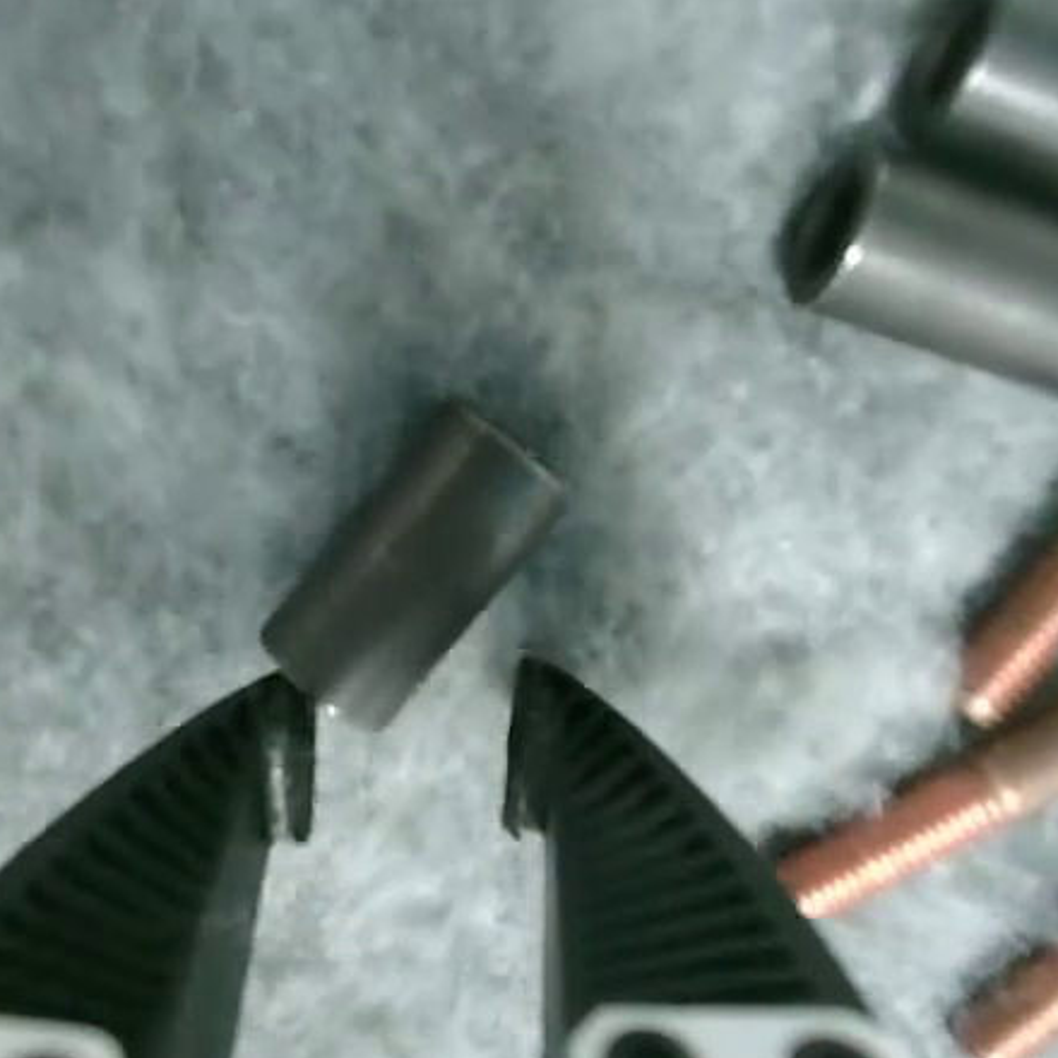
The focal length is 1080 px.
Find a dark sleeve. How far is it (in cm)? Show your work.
Location: (419, 563)
Opposite edges: (310, 693), (515, 441)
Apparent size = √((515 − 310)² + (693 − 441)²) = 325 px
Real size ≈ 3.5 cm
Distance = focal length × real size / apparent size = 1080 × 3.5 / 325 = 11.6 cm
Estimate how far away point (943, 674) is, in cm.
12.8
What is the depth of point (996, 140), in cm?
10.9
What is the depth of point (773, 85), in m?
0.117
